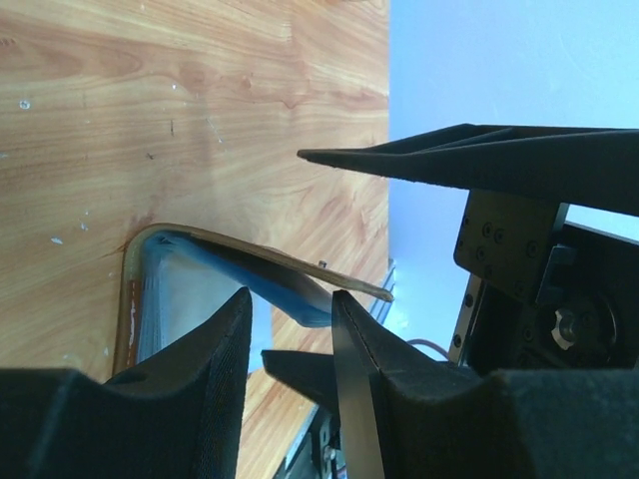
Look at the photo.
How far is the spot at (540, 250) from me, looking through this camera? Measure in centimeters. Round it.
15
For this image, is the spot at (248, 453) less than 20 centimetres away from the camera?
no
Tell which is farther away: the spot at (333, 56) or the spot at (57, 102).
spot at (333, 56)
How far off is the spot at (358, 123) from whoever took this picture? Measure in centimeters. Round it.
46
